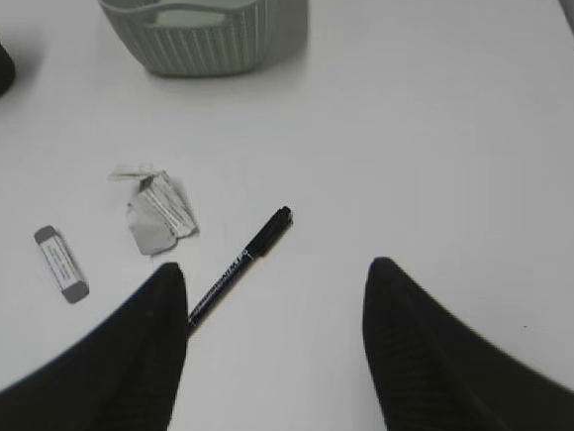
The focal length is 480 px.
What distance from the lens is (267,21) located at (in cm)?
40.3

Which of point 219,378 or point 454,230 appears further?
point 454,230

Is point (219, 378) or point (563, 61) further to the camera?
point (563, 61)

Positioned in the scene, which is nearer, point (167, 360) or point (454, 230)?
point (167, 360)

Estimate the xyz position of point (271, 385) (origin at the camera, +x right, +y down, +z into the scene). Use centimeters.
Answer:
(-1.0, 11.2, 32.7)

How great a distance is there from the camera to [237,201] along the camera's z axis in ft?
1.274

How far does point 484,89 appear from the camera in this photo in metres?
0.432

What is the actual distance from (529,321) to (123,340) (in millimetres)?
327

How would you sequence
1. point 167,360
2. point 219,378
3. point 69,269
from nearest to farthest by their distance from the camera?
point 167,360, point 219,378, point 69,269

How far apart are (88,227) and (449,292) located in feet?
0.909

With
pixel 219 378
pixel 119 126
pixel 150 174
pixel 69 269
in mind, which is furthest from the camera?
pixel 119 126

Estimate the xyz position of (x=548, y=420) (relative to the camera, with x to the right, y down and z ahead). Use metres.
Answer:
(0.032, 0.025, 0.061)

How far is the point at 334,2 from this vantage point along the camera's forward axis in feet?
1.603

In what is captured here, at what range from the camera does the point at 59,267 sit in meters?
0.357

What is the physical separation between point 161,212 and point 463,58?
1.004 feet

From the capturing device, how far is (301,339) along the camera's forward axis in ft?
1.113

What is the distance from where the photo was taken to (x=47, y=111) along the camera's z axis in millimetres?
435

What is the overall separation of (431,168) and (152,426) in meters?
0.343

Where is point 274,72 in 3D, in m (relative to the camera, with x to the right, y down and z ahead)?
(-0.012, -0.133, 0.448)

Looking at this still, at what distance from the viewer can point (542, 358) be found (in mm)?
331

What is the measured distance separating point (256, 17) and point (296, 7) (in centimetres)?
12.0

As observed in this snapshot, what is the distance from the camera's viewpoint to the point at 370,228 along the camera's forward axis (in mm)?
375

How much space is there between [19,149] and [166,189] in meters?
0.149
